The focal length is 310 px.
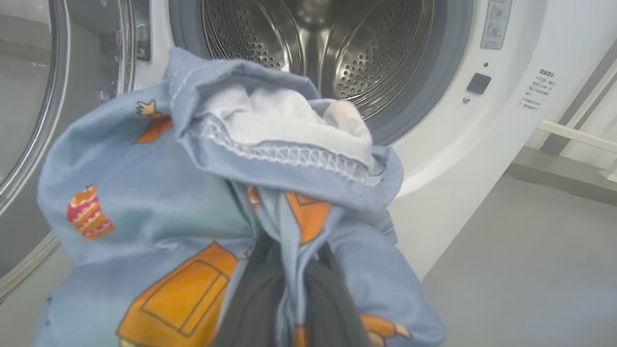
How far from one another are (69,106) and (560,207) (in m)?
1.47

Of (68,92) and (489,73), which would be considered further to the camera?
(489,73)

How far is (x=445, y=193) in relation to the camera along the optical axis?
17.96 inches

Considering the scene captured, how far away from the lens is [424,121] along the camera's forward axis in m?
0.41

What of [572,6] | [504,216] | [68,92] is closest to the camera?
[68,92]

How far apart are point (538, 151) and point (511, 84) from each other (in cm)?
137.9

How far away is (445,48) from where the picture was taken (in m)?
0.36

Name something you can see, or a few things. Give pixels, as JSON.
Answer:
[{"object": "light-blue garment", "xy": [179, 197]}]

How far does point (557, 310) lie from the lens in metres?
0.75

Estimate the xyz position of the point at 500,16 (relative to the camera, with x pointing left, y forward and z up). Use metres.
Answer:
(-0.209, 0.337, 0.171)

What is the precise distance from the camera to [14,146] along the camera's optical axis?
221 millimetres

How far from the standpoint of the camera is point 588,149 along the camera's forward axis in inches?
57.35

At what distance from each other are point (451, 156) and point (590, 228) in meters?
1.08

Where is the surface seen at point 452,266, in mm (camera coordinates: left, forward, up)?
(-349, 777, -226)

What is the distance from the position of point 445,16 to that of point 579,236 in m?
1.09

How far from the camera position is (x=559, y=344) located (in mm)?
668

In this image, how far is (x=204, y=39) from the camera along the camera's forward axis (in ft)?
1.25

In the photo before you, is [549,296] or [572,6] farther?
[549,296]
